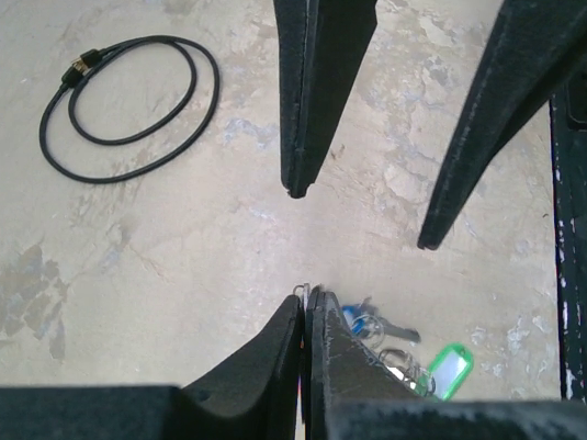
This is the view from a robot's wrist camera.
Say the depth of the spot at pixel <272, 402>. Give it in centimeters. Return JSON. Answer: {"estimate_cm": 7.1}
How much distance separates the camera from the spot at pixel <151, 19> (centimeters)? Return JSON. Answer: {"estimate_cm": 56.7}
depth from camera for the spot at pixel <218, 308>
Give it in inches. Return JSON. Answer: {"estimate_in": 14.5}
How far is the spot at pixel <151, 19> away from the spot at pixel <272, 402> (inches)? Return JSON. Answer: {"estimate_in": 23.0}
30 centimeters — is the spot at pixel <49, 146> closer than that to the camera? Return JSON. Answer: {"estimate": false}
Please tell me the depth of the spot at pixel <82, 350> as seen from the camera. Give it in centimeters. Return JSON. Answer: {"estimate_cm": 38.0}
